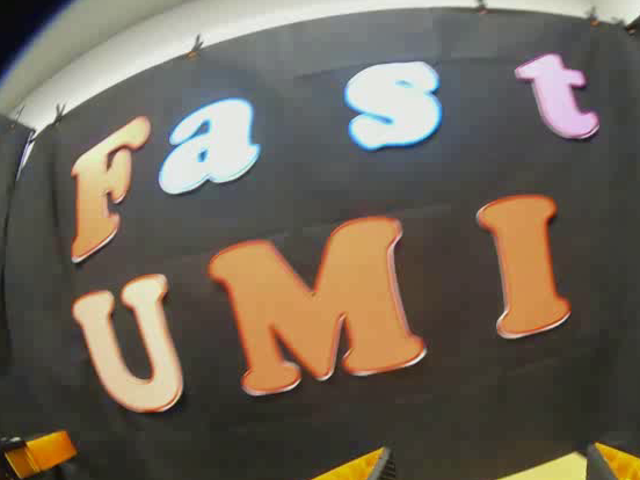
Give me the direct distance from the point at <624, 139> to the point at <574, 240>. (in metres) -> 0.354 m
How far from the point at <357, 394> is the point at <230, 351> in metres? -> 0.266 m
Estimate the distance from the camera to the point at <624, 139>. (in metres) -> 0.650 m
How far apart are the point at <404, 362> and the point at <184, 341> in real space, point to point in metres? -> 0.444 m
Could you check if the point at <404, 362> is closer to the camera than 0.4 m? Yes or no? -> No
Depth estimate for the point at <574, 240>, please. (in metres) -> 0.634 m
